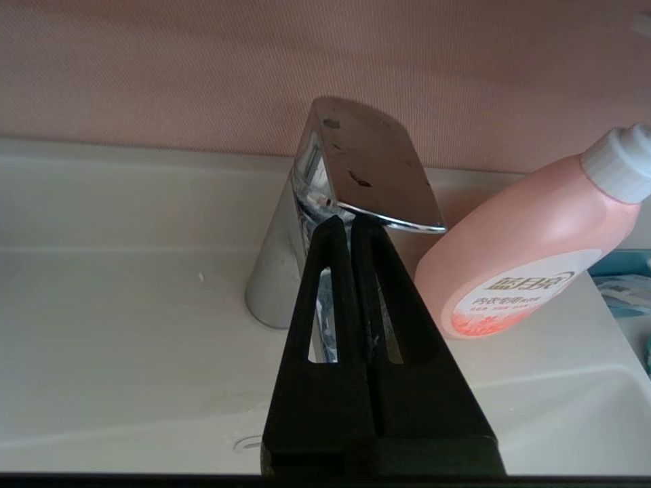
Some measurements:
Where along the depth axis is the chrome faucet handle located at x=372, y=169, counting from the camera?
5.9 inches
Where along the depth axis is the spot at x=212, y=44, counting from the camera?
8.3 inches
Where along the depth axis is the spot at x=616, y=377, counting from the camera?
14.1 inches
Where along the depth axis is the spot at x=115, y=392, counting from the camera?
9.8 inches
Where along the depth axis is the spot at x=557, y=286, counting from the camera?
10.7 inches
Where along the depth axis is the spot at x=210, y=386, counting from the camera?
10.5 inches
